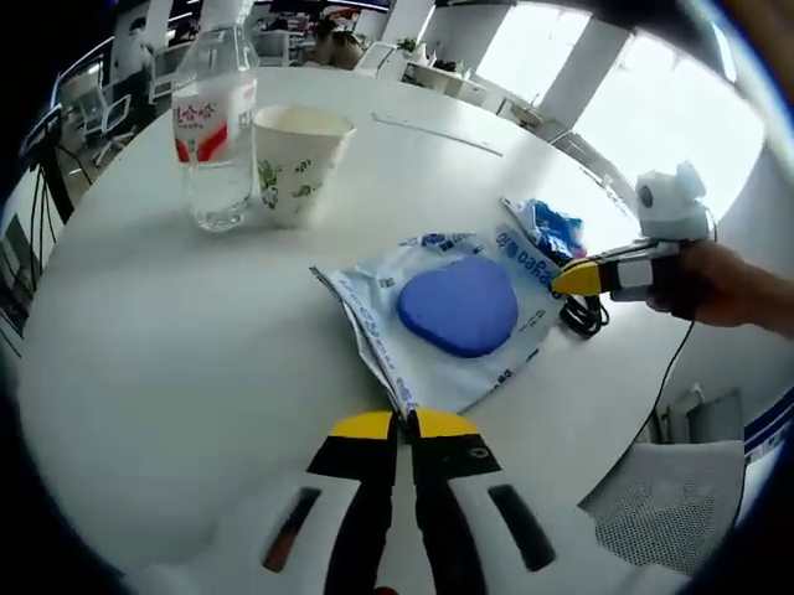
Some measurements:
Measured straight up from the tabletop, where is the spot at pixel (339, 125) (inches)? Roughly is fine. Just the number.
3
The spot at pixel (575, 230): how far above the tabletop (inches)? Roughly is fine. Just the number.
1
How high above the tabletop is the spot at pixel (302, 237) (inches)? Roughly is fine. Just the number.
0
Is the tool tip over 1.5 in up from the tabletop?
no
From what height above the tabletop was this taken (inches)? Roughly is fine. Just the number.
6
